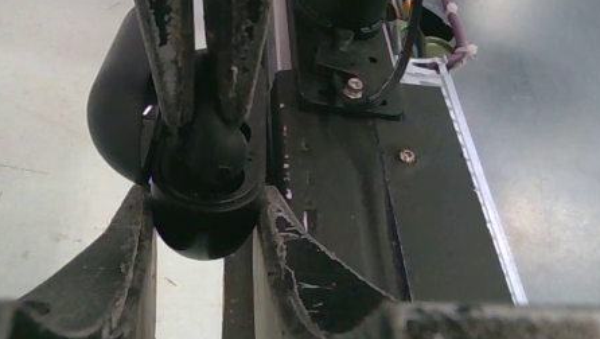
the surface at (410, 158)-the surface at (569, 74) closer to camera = The surface at (410, 158).
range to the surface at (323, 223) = 31.7 centimeters.
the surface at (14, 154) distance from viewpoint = 28.6 centimeters.
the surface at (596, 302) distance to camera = 34.1 centimeters.
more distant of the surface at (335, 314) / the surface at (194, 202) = The surface at (194, 202).
